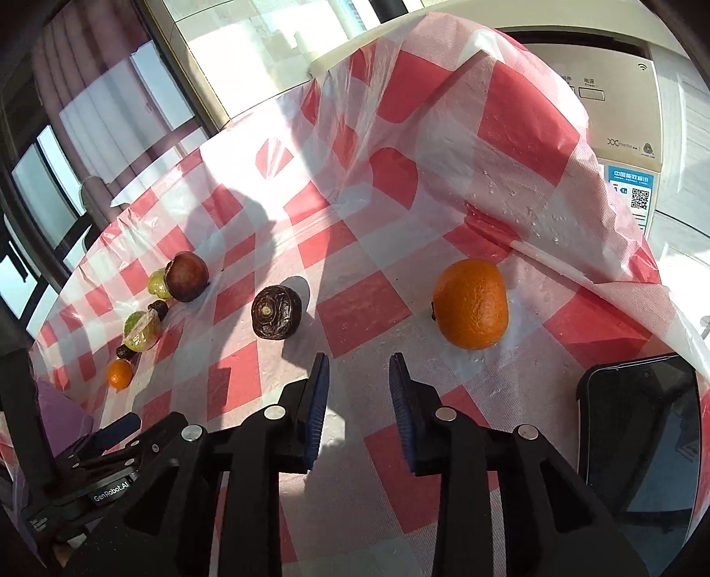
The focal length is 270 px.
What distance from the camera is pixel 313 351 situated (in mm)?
179

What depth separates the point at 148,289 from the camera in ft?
1.143

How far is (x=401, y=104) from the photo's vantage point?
0.148m

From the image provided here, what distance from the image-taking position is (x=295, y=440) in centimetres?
7.1

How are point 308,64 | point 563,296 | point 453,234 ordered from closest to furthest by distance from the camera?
point 563,296 → point 453,234 → point 308,64

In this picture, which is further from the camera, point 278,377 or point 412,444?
point 278,377

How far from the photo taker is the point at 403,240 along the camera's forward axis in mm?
225

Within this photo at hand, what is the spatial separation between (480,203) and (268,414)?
0.176 meters

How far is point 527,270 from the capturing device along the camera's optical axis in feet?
0.487

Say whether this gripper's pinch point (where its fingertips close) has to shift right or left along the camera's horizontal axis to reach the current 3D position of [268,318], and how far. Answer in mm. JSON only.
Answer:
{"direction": "left", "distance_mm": 64}

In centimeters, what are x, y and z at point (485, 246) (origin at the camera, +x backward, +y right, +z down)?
(-18.3, 9.4, -3.6)

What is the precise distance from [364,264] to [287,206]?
203mm

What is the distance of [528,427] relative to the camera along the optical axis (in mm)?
66

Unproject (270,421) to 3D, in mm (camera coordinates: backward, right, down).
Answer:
(-73, -26, 38)

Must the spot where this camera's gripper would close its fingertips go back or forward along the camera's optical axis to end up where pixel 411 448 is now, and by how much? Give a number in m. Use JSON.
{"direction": "back", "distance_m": 0.059}

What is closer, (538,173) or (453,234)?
(538,173)

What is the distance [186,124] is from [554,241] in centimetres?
240.2

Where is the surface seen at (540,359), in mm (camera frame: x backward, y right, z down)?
(-113, 93, 33)

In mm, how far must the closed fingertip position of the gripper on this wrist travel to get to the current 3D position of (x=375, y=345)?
36

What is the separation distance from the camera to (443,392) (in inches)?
4.97

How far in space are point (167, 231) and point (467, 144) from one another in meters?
0.448

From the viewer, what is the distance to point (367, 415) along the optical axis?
134 mm

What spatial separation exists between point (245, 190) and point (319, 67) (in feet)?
1.102

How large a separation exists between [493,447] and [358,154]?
240 millimetres

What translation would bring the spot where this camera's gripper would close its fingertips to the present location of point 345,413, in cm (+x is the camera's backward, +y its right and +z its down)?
(-1.0, -0.7, 2.8)

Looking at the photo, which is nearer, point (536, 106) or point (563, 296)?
point (536, 106)

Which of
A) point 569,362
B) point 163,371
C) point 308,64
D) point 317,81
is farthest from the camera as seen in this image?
point 308,64
